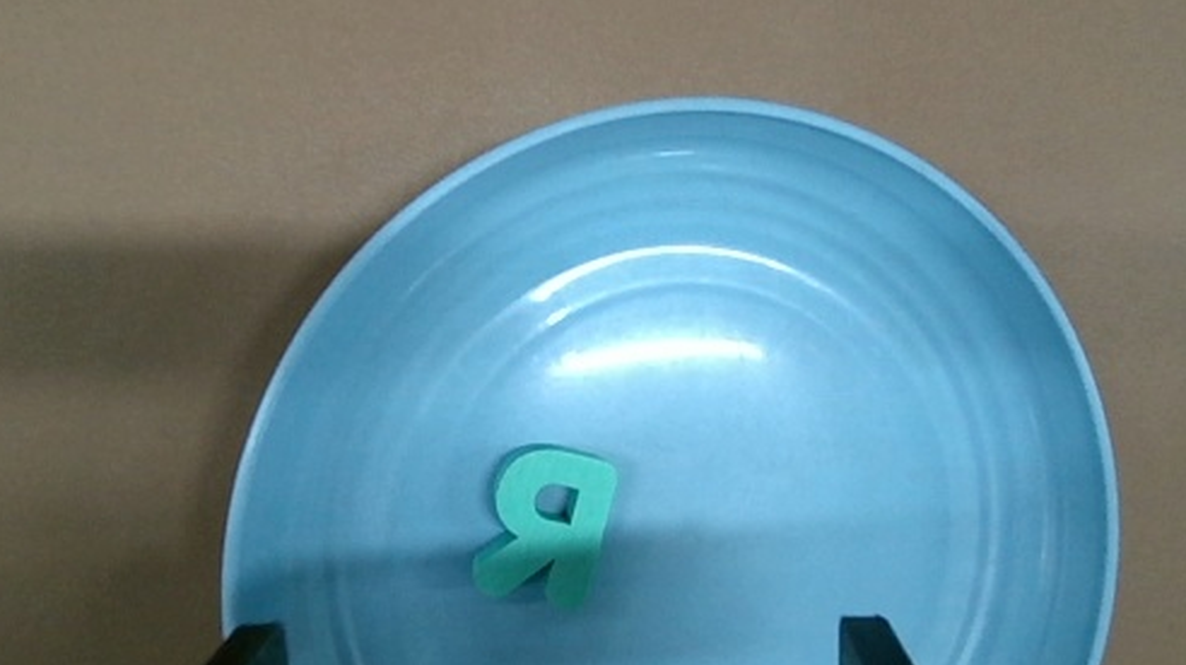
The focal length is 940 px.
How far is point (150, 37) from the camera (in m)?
0.194
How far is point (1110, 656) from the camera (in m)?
0.247
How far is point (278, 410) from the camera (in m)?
0.176
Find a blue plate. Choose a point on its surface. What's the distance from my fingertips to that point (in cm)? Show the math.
Where the fingertips would meet: pixel (565, 632), depth: about 16.4 cm
Blue plate: pixel (753, 314), depth: about 21.9 cm
Forward = object depth - fingertip depth = 21.9 - 16.4 = 5.5 cm
Right of the fingertips: about 4.0 cm
Down from the fingertips: about -5.5 cm
Straight-line distance = sqrt(forward^2 + right^2 + down^2) = sqrt(5.5^2 + 4.0^2 + (-5.5)^2) = 8.7 cm
